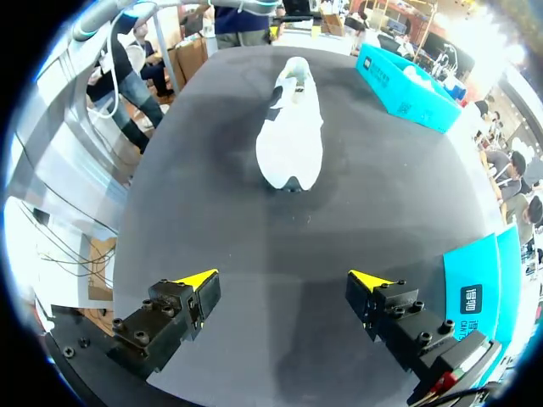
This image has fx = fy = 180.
> Depth of pixel (300, 91) from the viewer, in inches?
10.7 inches
> Is pixel (343, 231) less than 20 inches from the camera? Reply YES or NO.
YES
> Tell me the distance between the camera and pixel (159, 250). I need it in inches.
9.1 inches
> Depth estimate for the shoe near (291, 131), please. I need it in inches.
9.3 inches
> Measure how far the shoe near (291, 131) and pixel (300, 91) are from each other. I need it in inches.
4.3 inches
> Judge whether pixel (149, 233) lies more than 16 inches away from the camera. Reply YES or NO.
NO
> Depth to pixel (216, 103), please. I need it in inches.
14.9 inches
> How far away from the viewer does pixel (295, 170) sit, in inches?
9.3 inches
